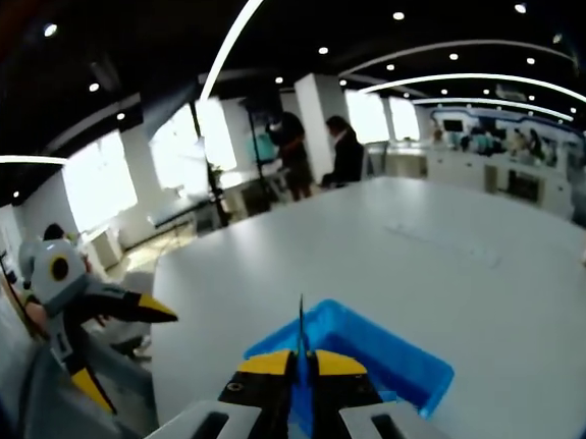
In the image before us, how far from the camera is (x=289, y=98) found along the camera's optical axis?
4.260 m

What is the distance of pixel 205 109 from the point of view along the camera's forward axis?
145.39 inches

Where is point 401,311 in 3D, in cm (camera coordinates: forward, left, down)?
(26.1, -15.4, 12.7)

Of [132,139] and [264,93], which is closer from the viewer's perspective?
[264,93]

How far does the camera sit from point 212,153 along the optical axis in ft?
13.007

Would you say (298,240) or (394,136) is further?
(394,136)

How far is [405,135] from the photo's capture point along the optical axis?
511.0 cm

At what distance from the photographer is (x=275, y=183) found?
258.1cm

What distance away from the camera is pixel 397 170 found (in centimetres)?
304.5

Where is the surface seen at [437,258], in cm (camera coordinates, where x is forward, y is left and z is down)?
(35.1, -28.3, 6.9)

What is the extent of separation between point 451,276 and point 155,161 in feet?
14.908

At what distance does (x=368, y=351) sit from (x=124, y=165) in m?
4.706

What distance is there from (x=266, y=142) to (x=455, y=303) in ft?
6.551

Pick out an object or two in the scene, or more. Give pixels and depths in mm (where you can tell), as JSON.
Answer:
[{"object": "tweezers", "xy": [301, 331]}, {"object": "container", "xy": [390, 364], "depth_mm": 171}]

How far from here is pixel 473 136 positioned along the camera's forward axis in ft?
10.837

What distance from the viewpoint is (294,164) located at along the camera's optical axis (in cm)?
258.8

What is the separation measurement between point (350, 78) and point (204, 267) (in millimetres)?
4727

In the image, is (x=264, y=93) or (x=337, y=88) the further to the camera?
(x=337, y=88)
